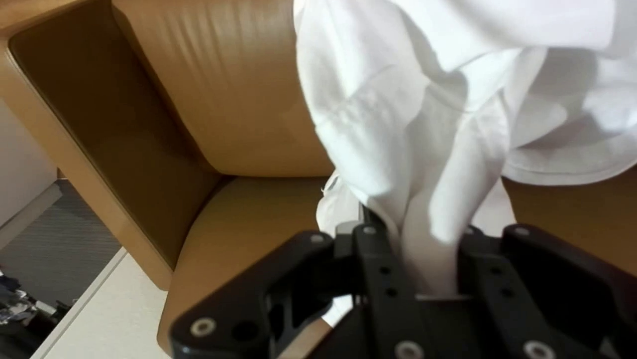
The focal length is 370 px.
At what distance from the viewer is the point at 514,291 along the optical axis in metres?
0.088

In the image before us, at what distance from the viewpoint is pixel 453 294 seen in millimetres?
102

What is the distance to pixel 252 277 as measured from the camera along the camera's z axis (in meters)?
0.101

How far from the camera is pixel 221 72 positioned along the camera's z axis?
776 mm

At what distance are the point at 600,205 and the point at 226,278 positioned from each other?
78.9 cm

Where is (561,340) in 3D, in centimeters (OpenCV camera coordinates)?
(4.8, 3.2, 7.3)

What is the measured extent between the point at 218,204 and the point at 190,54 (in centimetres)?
40.6

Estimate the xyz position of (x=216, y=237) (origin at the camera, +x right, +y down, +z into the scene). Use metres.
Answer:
(-0.265, 0.145, 0.929)

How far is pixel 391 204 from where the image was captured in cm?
14.0

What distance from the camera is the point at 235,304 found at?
0.091m

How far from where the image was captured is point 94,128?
73.4 centimetres

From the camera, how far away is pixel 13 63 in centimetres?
60.2

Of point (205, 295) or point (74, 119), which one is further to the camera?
point (205, 295)

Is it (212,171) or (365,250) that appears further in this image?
(212,171)

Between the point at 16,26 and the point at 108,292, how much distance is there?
82.1 centimetres

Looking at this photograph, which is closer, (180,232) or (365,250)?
(365,250)

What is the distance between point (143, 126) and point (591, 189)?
0.963m
